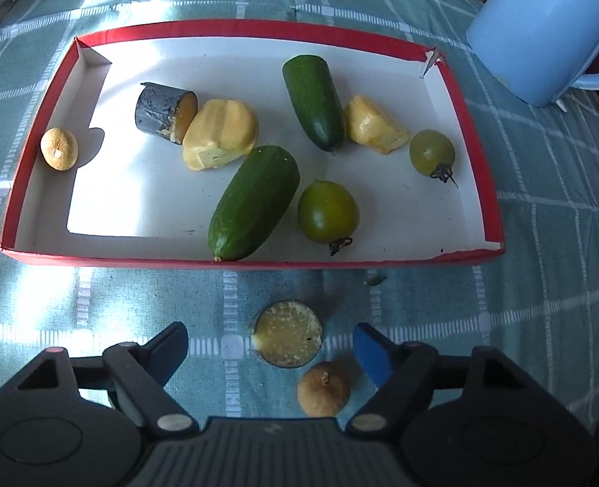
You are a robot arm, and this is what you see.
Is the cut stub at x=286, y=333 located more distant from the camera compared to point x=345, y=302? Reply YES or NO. NO
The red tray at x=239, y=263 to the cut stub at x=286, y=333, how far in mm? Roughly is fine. 42 millimeters
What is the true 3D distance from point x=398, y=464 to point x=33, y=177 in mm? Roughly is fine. 236 millimeters
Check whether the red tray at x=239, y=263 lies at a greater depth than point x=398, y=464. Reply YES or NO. YES
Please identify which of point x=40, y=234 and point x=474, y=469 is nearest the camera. Point x=474, y=469
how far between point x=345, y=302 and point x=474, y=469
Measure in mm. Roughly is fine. 152 millimeters
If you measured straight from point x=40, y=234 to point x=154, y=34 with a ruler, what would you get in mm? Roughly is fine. 174 millimeters
